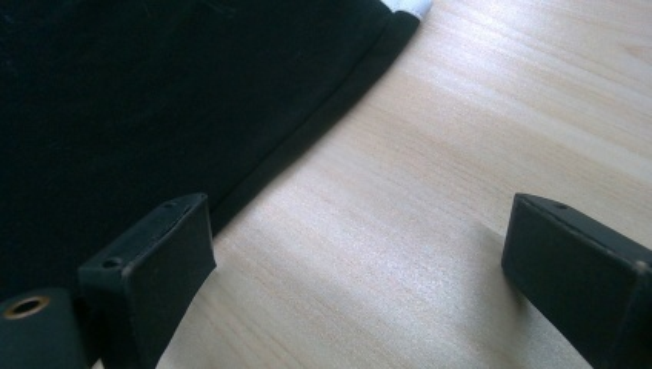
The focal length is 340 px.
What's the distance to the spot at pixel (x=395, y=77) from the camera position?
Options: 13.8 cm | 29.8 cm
13.8 cm

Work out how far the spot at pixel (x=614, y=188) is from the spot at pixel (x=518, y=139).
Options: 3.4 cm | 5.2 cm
3.4 cm

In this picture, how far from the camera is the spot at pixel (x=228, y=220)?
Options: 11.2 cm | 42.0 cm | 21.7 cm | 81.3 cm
11.2 cm

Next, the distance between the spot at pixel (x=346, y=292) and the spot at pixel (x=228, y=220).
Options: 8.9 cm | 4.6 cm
4.6 cm

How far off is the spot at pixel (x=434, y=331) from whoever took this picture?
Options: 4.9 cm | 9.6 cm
9.6 cm

